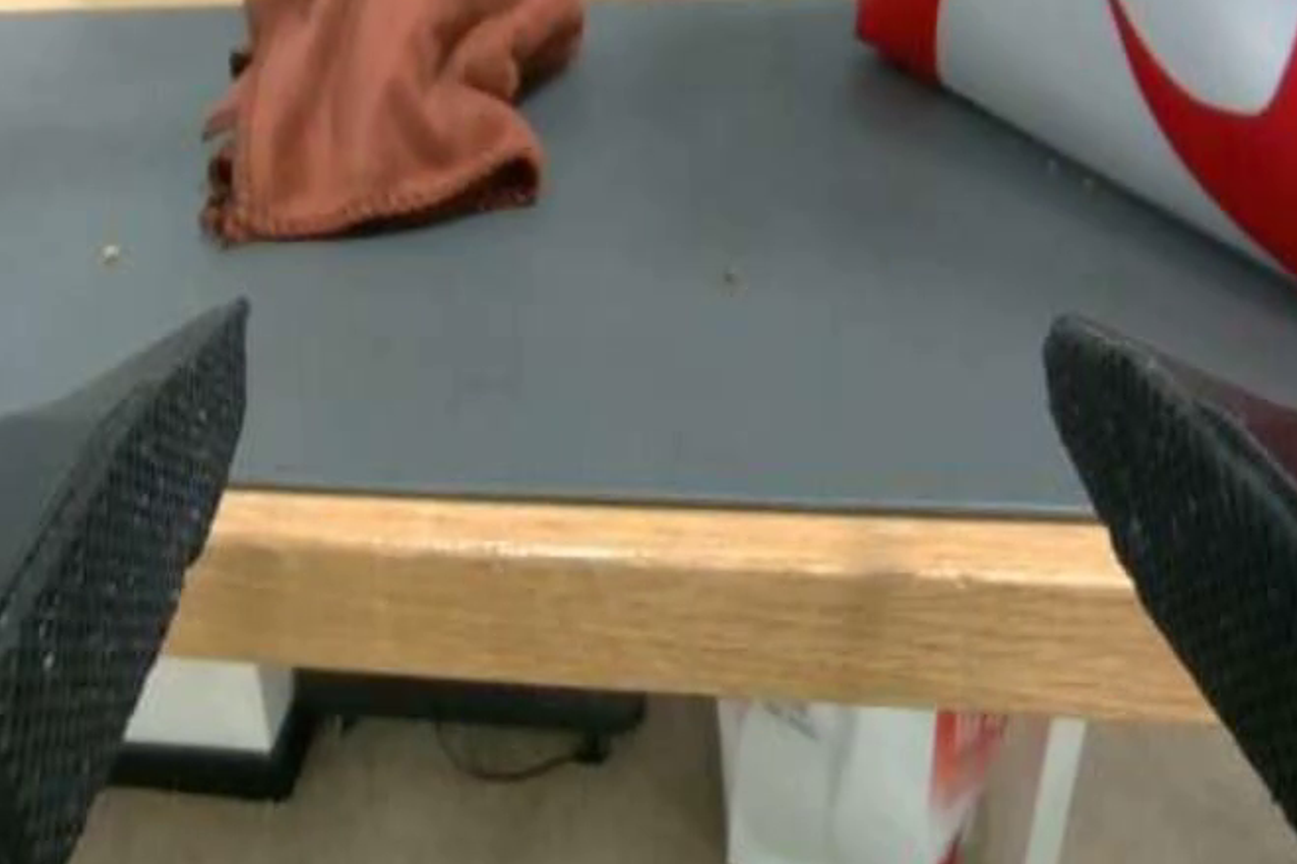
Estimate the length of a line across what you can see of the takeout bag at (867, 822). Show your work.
Physical span ~ 22.7 cm
Edges: (726, 815), (962, 828)
Apparent span = sqrt((962 - 726)**2 + (828 - 815)**2) = 236 px
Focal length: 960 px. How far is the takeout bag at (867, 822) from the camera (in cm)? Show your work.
Distance = focal length * physical span / apparent span = 960 * 22.7 / 236 = 92.3 cm
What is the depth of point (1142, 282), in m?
0.229
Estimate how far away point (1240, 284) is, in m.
0.227
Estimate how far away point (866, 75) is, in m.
0.384
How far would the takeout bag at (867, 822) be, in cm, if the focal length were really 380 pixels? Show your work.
Distance = focal length * physical span / apparent span = 380 * 22.7 / 236 = 36.6 cm
